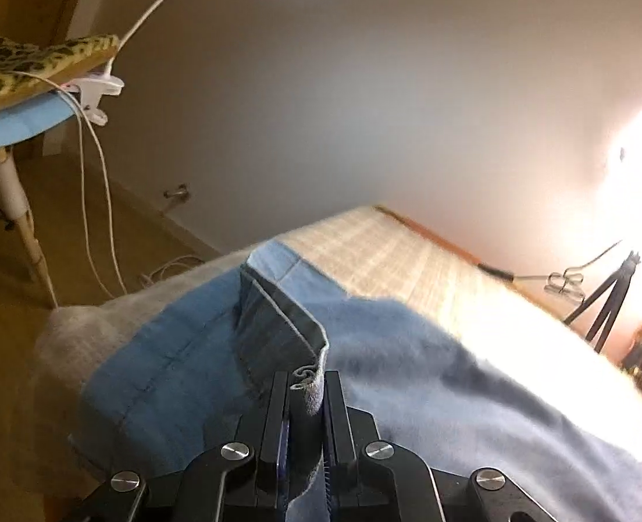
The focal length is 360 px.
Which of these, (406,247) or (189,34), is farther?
(189,34)

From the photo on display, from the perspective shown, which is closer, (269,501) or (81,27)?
(269,501)

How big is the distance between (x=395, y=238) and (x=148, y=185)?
752 millimetres

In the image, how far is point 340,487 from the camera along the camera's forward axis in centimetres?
6.6

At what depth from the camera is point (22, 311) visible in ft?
1.642

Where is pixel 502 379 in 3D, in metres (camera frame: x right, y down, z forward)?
(0.128, 0.079, 0.217)

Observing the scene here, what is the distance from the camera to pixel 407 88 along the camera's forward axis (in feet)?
1.913

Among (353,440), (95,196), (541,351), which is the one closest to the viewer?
(353,440)

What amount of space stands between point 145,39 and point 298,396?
110.0 centimetres

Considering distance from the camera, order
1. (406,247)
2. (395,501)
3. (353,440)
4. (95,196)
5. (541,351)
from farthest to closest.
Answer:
(95,196), (406,247), (541,351), (353,440), (395,501)

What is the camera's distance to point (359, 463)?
2.79 inches

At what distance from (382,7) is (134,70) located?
0.728 m

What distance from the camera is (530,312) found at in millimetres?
478

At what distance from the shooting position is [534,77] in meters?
0.477

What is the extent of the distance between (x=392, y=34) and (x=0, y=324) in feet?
2.957

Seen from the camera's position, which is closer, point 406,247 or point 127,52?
point 406,247

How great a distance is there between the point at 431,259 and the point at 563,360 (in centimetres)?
23.3

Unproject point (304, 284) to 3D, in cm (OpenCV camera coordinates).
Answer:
(-1.2, 1.7, 25.1)

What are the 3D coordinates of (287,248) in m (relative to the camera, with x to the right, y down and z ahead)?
(-0.028, -0.010, 0.299)

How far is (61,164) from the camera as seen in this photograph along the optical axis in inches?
39.83

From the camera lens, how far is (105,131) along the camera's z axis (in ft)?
3.135

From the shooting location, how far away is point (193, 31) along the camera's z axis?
73.0 cm

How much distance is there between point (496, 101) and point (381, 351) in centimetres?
53.8
